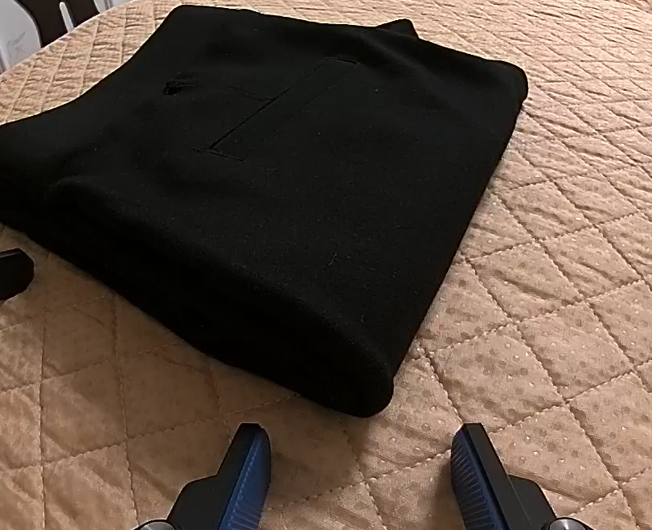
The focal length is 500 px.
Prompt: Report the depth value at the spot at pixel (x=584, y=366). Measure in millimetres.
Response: 133

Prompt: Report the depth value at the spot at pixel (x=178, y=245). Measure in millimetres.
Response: 130

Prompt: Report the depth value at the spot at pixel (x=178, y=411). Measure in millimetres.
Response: 132

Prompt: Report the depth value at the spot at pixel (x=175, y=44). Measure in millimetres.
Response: 249

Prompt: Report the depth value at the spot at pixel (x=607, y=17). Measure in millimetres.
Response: 396

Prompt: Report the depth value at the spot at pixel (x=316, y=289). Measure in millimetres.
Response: 120

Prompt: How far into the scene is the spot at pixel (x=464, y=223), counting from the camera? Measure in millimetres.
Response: 154

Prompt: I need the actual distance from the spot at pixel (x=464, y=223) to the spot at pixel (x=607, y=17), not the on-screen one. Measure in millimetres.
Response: 415

